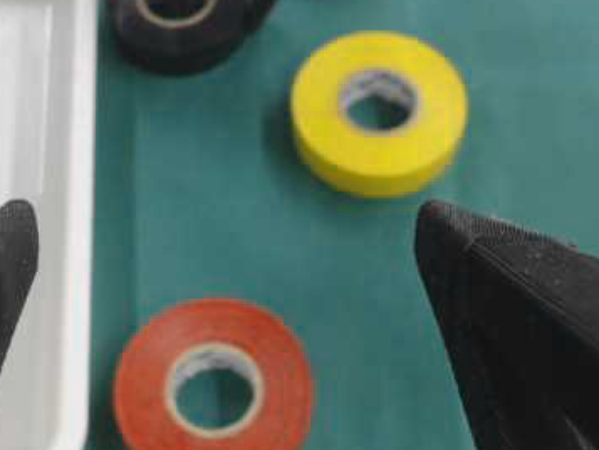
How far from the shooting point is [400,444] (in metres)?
0.413

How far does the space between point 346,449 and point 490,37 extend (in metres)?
0.211

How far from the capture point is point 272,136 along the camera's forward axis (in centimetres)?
47.9

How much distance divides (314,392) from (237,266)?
2.47 inches

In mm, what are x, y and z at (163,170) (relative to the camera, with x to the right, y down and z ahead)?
(-60, -24, 469)

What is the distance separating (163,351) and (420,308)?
107mm

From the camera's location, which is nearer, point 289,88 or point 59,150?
point 59,150

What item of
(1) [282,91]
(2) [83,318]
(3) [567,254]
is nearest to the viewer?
(3) [567,254]

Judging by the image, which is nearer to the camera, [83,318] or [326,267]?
[83,318]

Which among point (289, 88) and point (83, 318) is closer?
point (83, 318)

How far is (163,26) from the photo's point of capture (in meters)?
0.485

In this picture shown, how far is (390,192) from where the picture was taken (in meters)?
0.461

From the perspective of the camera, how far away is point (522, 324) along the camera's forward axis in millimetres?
124

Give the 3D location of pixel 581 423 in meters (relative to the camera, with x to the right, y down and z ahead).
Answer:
(0.028, 0.020, 0.110)

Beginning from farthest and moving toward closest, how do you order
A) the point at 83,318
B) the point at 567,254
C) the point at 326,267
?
the point at 326,267 → the point at 83,318 → the point at 567,254

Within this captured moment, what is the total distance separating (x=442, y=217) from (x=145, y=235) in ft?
1.020

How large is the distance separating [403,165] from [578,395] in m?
0.345

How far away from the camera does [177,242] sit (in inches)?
17.79

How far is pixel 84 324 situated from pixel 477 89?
0.215 meters

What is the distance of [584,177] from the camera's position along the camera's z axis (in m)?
0.473

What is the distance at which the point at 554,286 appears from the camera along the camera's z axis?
12.1cm

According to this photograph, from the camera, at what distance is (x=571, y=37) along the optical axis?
50.9 centimetres

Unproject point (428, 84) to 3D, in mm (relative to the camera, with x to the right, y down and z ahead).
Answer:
(57, -61, 472)
